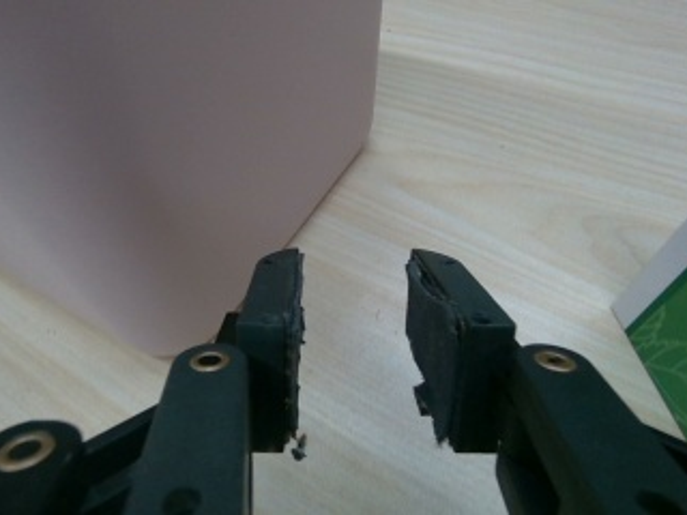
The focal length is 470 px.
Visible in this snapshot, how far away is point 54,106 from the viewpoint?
3.14 inches

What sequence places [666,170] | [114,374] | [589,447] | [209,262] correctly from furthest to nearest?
[666,170]
[114,374]
[209,262]
[589,447]

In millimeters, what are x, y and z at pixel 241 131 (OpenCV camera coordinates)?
(-29, -35, 128)

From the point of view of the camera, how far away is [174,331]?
133mm

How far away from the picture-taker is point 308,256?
0.18 m

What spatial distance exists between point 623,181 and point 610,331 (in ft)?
0.26

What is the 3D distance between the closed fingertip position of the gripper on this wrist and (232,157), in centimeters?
5.2

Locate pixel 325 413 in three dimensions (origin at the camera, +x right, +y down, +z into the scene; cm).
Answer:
(-0.6, 4.8, 14.3)

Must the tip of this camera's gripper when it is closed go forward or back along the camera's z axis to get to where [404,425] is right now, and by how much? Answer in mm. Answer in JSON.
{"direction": "forward", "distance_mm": 28}

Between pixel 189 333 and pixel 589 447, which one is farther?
pixel 189 333

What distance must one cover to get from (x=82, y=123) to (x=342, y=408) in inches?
4.14

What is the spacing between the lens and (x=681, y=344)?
13.6 cm

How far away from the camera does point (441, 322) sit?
0.08 meters

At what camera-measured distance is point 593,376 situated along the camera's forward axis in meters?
0.07

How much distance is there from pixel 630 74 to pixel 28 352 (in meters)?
0.31

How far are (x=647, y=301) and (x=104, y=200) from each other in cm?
15.6

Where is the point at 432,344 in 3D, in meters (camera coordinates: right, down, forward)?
(0.016, 0.016, 0.088)

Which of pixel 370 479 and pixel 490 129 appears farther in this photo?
pixel 490 129

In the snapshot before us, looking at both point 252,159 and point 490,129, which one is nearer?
point 252,159

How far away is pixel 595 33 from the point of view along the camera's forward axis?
287mm

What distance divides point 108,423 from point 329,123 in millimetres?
127

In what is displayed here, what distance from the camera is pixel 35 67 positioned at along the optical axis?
61mm

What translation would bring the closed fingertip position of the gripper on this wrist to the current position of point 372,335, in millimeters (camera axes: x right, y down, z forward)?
(8, 18, 47)

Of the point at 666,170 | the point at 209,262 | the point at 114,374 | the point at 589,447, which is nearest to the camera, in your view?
the point at 589,447

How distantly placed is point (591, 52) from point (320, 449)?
0.870 ft

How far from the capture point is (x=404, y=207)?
0.647 feet

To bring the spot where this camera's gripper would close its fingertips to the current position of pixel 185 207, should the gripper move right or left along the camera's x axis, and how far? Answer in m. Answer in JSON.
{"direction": "left", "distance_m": 0.043}
